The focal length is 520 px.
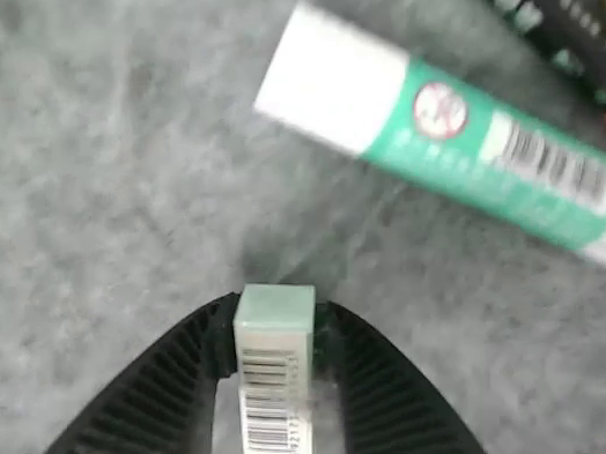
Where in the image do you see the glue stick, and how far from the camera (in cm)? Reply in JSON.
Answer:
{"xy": [460, 144], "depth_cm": 9.4}

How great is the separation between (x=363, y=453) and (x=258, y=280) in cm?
5.2

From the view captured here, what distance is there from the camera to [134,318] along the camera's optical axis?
5.11 inches

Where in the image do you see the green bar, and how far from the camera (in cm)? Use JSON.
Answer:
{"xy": [273, 324], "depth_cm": 10.8}

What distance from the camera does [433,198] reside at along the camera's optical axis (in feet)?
0.385

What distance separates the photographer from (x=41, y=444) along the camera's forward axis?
0.146 meters

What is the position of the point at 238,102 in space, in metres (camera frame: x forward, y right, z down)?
(0.109, -0.013, -0.026)

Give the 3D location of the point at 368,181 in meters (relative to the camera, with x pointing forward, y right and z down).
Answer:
(0.116, 0.015, -0.010)

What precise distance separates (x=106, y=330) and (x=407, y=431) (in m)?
0.080

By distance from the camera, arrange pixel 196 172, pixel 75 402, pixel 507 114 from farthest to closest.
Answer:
pixel 75 402, pixel 196 172, pixel 507 114

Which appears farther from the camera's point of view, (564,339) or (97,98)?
(564,339)

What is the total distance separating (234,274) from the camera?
4.92 inches

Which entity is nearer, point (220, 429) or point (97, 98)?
point (97, 98)

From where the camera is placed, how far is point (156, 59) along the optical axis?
4.19 inches

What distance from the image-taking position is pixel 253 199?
0.386 feet

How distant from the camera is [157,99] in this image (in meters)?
0.109

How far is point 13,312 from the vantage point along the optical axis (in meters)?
0.129

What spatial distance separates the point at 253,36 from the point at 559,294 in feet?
0.305

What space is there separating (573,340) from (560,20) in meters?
0.078
